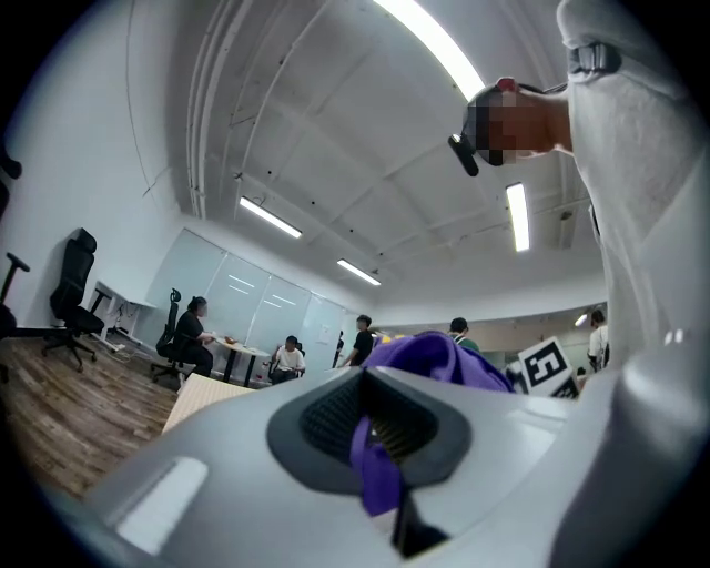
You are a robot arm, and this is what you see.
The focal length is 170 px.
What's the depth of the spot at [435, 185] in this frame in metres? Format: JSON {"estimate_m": 2.40}
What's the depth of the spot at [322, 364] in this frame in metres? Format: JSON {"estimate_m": 3.82}
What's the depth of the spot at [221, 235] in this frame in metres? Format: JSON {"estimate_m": 2.92}
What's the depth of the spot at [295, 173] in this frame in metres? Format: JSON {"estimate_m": 2.64}
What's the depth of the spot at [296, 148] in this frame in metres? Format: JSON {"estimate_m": 2.19}
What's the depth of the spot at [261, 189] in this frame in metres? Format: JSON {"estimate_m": 2.90}
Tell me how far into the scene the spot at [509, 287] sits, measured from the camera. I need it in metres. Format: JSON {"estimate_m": 2.80}
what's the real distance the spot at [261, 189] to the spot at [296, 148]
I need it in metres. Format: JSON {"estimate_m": 1.25}
